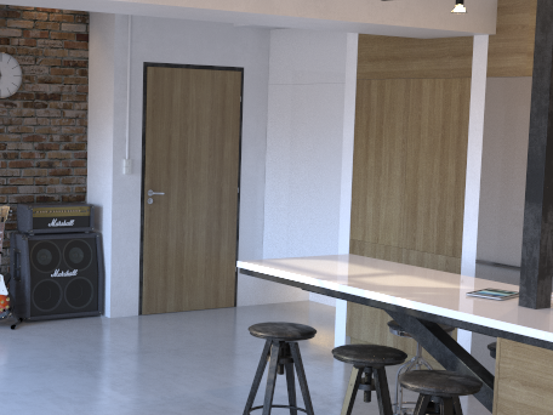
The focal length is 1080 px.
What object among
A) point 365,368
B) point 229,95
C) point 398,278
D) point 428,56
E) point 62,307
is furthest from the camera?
point 229,95

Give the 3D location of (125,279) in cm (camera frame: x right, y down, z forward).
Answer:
(-127, 61, 895)

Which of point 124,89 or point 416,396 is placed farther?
point 124,89

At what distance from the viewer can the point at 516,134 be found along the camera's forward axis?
6677 mm

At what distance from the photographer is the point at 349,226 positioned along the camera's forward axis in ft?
26.1

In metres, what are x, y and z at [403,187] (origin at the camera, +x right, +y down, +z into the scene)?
(0.87, -0.14, 7.48)

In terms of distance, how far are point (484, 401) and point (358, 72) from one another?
3389 mm

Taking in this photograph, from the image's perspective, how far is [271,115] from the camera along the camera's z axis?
31.6 ft

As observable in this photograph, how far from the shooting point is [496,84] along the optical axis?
6.79 m

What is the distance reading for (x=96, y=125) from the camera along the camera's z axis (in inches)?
354

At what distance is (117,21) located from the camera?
870 centimetres

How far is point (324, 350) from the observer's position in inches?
315

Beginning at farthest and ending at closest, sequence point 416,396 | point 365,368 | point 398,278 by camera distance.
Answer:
1. point 416,396
2. point 398,278
3. point 365,368

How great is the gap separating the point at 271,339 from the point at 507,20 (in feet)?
8.67

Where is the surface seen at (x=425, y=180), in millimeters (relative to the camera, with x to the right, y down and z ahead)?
(993, -181, 7310)

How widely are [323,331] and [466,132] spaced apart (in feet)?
7.81

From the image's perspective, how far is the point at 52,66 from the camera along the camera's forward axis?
29.2 ft

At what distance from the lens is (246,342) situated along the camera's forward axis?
814 centimetres

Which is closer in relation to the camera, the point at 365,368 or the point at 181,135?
the point at 365,368

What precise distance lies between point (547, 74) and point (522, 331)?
1.13 meters

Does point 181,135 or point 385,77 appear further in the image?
point 181,135

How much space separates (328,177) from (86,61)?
2265mm

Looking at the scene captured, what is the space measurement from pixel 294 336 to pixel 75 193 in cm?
419
